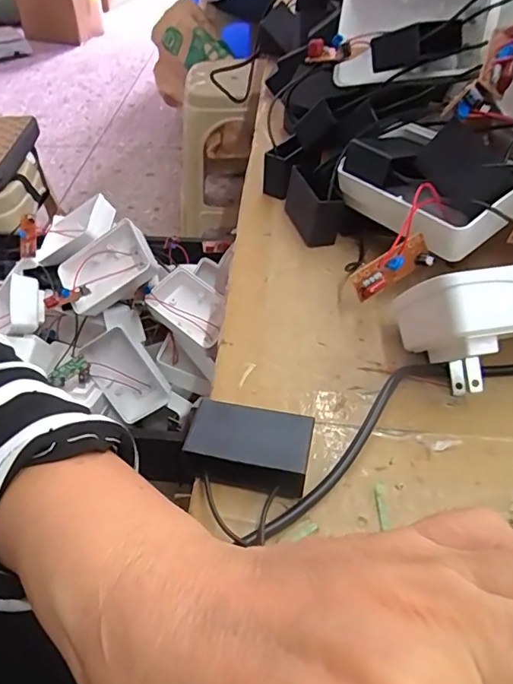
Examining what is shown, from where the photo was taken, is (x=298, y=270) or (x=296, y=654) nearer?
(x=296, y=654)

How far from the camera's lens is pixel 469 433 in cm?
22.2

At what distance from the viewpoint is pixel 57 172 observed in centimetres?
222.6

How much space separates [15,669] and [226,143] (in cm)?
193.0

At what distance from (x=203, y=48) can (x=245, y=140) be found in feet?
1.428

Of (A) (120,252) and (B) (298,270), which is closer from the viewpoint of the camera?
(B) (298,270)

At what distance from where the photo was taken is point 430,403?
9.24 inches

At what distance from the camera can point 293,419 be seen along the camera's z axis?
0.672 feet

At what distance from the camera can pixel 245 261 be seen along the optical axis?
1.029ft

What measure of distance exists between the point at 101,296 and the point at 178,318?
0.076 meters

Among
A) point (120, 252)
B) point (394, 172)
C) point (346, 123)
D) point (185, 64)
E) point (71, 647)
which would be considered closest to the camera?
point (71, 647)

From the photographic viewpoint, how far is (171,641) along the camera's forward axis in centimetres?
10.6

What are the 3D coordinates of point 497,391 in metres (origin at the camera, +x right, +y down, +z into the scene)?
(0.109, 0.023, 0.241)

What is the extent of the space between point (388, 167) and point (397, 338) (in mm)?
95

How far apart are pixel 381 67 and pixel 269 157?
0.267ft

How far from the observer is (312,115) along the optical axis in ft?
1.087

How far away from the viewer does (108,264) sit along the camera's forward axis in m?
0.497

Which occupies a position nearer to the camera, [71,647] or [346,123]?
[71,647]

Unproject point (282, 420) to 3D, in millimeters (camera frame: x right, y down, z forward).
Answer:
(10, 32, 204)

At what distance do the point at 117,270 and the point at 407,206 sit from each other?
0.306m

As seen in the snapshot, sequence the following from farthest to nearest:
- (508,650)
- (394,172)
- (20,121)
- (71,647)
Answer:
(20,121) → (394,172) → (71,647) → (508,650)

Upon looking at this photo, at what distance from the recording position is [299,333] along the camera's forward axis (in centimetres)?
26.3

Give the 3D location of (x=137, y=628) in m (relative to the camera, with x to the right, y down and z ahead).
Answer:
(-0.028, 0.067, 0.112)
